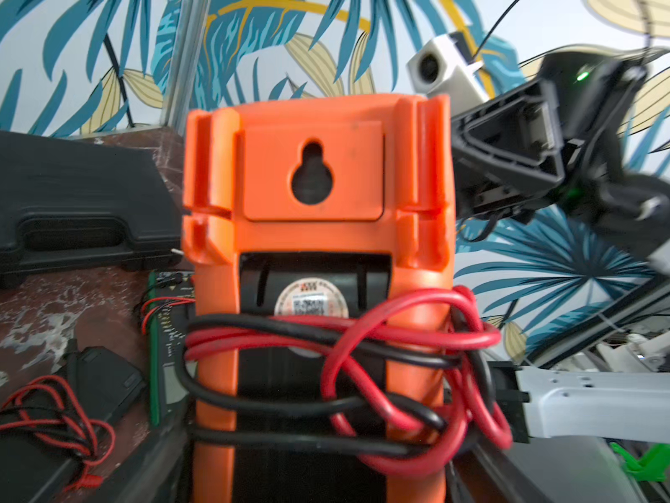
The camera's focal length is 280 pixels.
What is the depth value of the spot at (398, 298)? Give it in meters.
The distance between the lens and the spot at (398, 298) is 0.068 meters.
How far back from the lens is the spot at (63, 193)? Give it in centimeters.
The range from the camera to the spot at (63, 193) is 29.3 centimeters.
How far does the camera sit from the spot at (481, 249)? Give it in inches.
Looking through the camera, the spot at (481, 249) is about 25.0 inches away.
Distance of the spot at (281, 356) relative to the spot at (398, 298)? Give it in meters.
Between the spot at (398, 298) and the spot at (281, 356), the distance is 0.033 meters.
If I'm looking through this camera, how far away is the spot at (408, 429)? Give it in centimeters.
From where the picture was taken, the spot at (408, 429) is about 6.8 centimeters away.
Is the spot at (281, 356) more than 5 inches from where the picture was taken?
no
